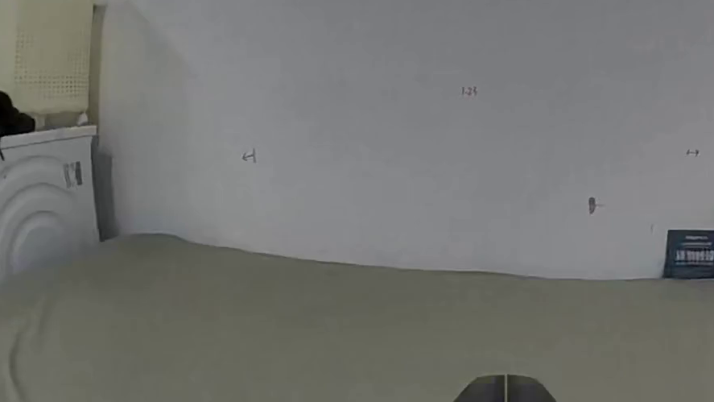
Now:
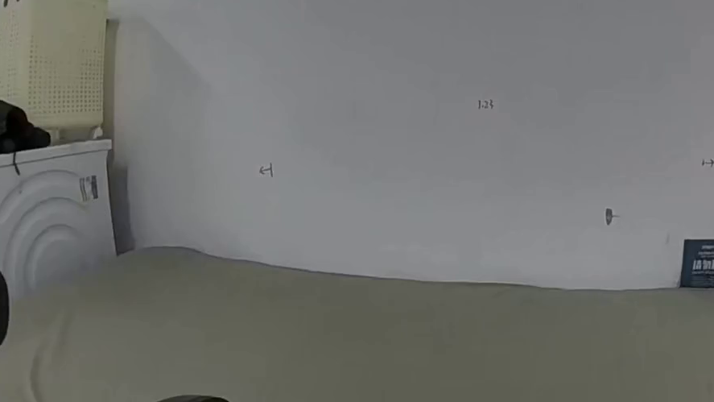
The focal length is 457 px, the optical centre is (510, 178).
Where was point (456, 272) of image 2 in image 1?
[438, 260]
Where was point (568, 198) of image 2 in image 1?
[552, 187]
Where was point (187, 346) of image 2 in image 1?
[166, 329]
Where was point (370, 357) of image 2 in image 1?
[348, 342]
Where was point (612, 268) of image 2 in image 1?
[595, 258]
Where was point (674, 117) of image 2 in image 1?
[659, 107]
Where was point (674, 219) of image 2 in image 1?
[658, 208]
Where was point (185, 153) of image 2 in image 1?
[170, 139]
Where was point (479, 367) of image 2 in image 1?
[457, 354]
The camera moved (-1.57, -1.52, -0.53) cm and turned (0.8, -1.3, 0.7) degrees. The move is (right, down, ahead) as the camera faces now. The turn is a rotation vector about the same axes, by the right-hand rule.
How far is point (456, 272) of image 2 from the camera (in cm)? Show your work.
Same point in image 1: (438, 260)
Lens distortion: small
Corrected for the turn = (438, 260) rotated by (-0.8, 1.3, -0.7) degrees = (449, 267)
Disparity in x = 449 - 456 = -7 px, too small to triangulate
Depth by eye: about 121.9 cm
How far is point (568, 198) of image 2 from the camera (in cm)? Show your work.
Same point in image 1: (552, 187)
Lens distortion: small
Corrected for the turn = (552, 187) rotated by (-0.8, 1.3, -0.7) degrees = (563, 193)
Disparity in x = 563 - 568 = -5 px, too small to triangulate
Depth by eye: about 119.1 cm
